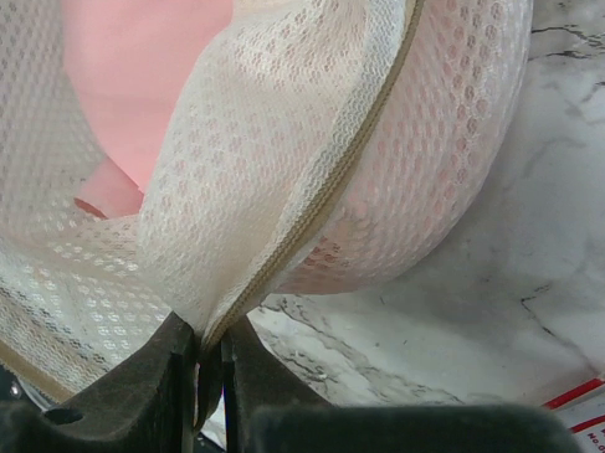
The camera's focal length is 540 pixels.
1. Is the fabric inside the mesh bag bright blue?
No, it's pink.
2. does pixel (406, 328) sit further than 26 cm away from the lens
(yes/no)
No.
3. What's the camera depth reading for the spot at (137, 55)? Use centimeters. Digits only.
17.6
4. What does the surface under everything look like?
White marble with grey veins.
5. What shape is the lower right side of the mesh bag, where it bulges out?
Rounded, like a dome.
6. Tell me the distance from the camera to pixel (201, 252). Use centimeters. Digits only.
11.3
7. closer to camera: pixel (230, 317) or pixel (514, 164)?
pixel (230, 317)
